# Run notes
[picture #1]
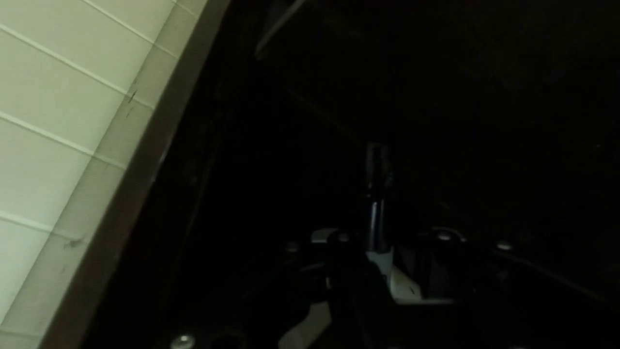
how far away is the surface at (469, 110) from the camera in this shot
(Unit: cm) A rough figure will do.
approximately 19 centimeters
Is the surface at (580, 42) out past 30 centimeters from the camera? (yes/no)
no
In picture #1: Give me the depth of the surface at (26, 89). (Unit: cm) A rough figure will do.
approximately 35 centimeters
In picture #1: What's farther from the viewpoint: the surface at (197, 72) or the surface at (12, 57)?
the surface at (12, 57)
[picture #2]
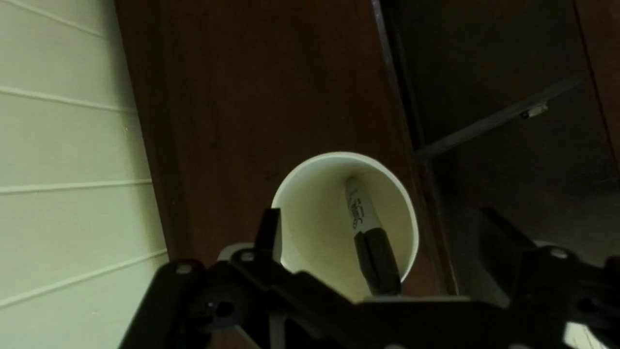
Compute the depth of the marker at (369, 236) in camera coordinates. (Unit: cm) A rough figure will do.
approximately 21 centimeters
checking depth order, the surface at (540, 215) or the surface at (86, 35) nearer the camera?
the surface at (86, 35)
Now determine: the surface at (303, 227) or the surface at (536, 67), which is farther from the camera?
the surface at (536, 67)
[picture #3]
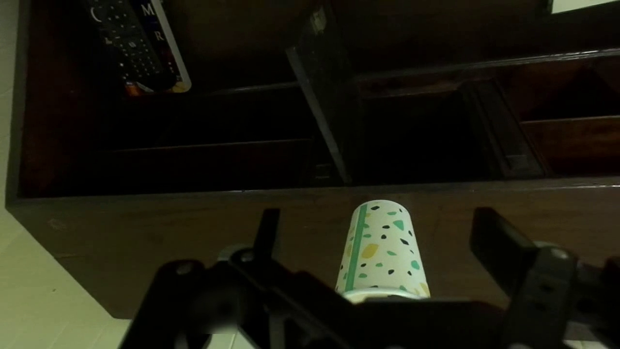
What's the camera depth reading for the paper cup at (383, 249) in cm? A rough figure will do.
approximately 29 centimeters
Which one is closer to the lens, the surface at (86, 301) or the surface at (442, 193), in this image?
the surface at (442, 193)
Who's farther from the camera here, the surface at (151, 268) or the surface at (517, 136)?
the surface at (151, 268)
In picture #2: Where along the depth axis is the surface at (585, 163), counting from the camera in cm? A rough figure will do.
approximately 48 centimeters
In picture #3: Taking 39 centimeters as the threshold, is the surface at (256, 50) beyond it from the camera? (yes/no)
yes
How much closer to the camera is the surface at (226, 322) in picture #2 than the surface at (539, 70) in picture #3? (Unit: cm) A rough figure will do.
38 centimeters
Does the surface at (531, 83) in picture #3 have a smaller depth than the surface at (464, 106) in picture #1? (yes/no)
no
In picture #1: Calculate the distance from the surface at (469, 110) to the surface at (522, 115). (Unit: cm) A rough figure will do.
approximately 3 centimeters
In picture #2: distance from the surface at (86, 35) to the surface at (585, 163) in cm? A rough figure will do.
approximately 64 centimeters
